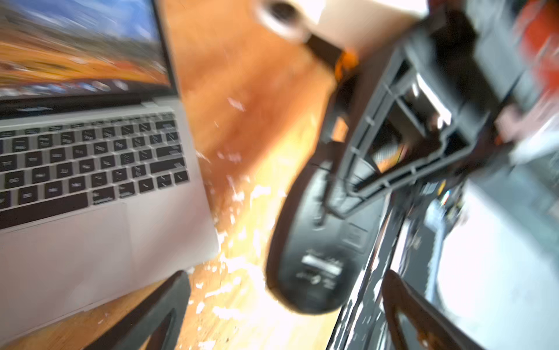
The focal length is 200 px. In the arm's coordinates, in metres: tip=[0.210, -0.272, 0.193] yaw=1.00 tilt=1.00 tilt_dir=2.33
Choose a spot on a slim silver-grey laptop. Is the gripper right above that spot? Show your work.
Slim silver-grey laptop: at (105, 218)
Where the gripper would land: (277, 280)
Error right in the image ≈ -0.143 m
Error up in the image ≈ 0.056 m
Image right, in the arm's axes = (cos(yaw), sin(yaw)) = (cos(1.00), sin(1.00)) = (0.540, 0.841)
Image up, in the arm's axes = (-sin(yaw), cos(yaw)) = (-0.841, 0.540)
Move = error right × image right + error up × image up = -0.143 × (0.540, 0.841) + 0.056 × (-0.841, 0.540) = (-0.124, -0.090) m
Target = tip + move = (0.210, -0.272) + (-0.124, -0.090) = (0.086, -0.362) m
Length of the move = √((-0.124)² + (-0.090)²) = 0.153 m
Lined up (within 0.02 m)? 0.153 ≥ 0.02, so no
